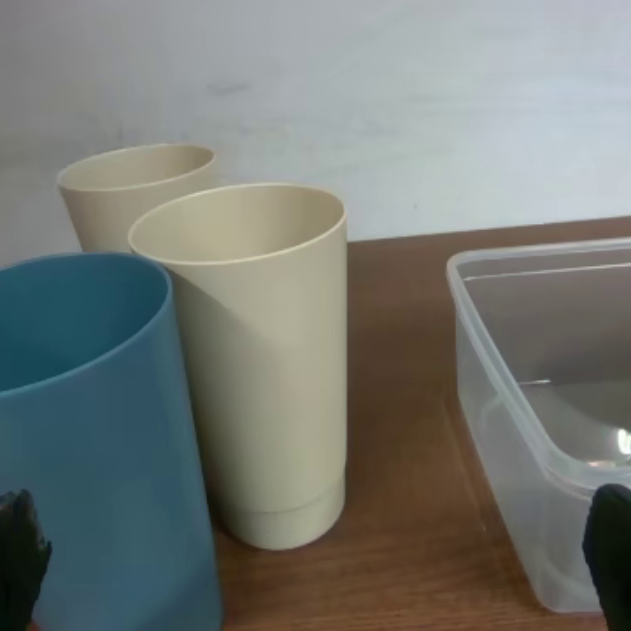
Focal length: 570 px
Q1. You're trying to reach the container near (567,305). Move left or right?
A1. right

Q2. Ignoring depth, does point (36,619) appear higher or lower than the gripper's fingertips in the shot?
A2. lower

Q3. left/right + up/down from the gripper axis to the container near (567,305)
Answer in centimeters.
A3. right: 15.6; down: 8.1

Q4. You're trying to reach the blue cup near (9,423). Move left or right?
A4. left

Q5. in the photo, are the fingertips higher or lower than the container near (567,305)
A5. lower

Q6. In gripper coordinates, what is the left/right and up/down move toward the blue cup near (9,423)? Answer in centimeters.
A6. left: 8.8; down: 2.5

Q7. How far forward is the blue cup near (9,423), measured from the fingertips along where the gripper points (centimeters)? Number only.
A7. 5.9

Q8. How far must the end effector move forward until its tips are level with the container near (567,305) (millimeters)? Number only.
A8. 258

